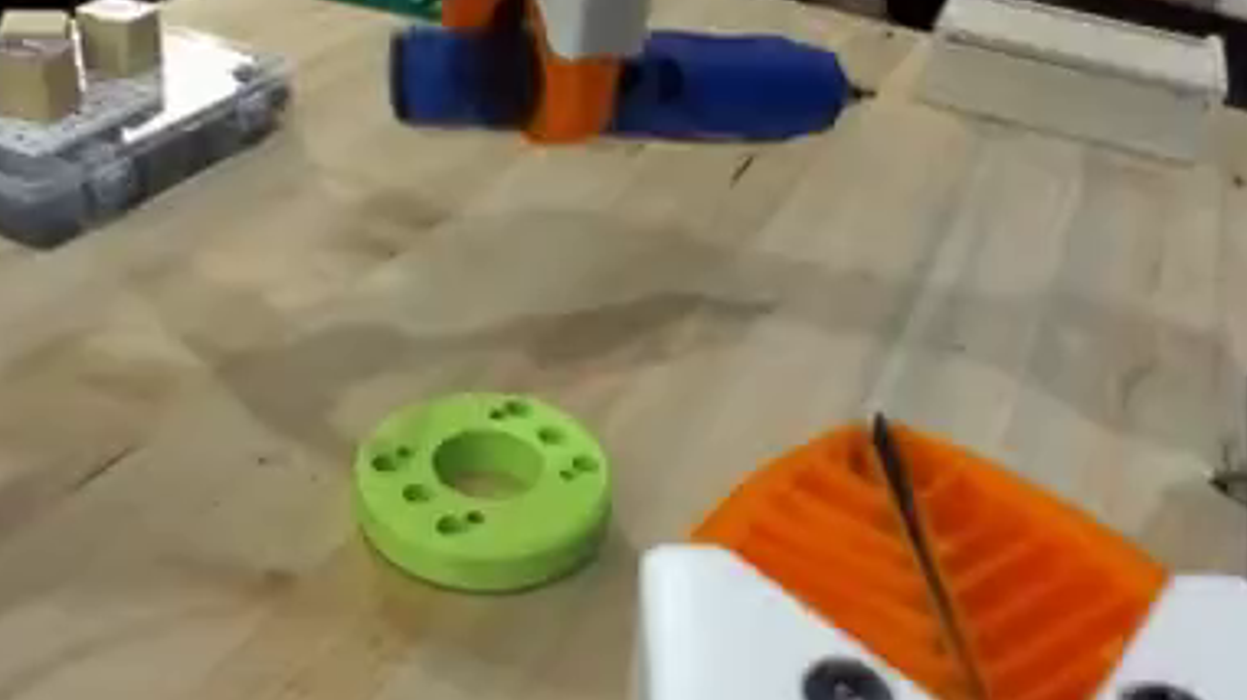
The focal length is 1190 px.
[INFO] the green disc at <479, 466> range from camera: 48 centimeters
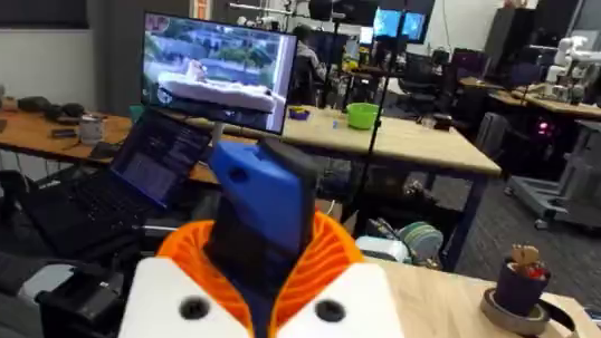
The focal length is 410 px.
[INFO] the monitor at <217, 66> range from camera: 157 centimeters
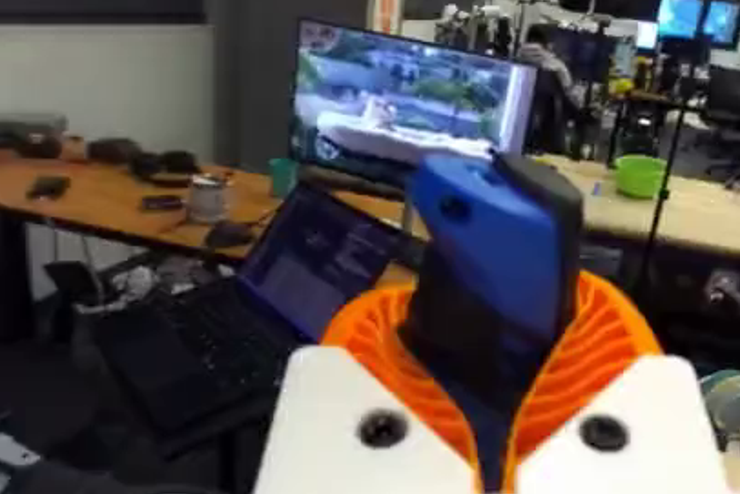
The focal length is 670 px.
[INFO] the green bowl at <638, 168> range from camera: 265 centimeters
